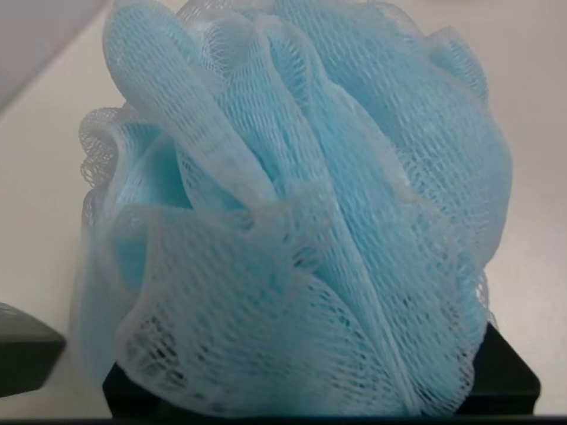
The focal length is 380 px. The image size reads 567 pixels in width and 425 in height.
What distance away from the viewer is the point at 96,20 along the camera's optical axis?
1.104 feet

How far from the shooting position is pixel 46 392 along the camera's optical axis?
0.779 feet

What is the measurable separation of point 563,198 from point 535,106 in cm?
7.5

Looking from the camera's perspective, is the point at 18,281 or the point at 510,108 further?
the point at 510,108

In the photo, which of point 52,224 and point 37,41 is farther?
point 37,41

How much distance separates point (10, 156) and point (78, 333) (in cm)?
15.7

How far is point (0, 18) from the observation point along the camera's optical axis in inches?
10.80

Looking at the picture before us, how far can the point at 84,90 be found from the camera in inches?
12.28

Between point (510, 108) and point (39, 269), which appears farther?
point (510, 108)

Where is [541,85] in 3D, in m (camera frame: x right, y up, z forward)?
(0.202, 0.099, 0.309)

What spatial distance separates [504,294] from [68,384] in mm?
293

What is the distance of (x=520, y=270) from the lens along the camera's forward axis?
0.267 m

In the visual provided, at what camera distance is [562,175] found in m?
0.288

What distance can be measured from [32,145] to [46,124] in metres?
0.021

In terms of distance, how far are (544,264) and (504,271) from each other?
2.8 centimetres

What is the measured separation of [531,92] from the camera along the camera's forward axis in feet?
1.008

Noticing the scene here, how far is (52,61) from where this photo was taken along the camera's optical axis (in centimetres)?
32.1

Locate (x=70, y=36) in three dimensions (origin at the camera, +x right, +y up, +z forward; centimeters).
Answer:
(-19.1, 15.8, 32.6)

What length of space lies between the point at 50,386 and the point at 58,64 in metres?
0.262

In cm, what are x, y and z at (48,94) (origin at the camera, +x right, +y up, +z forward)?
(-20.2, 10.1, 31.0)

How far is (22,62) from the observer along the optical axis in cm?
30.3
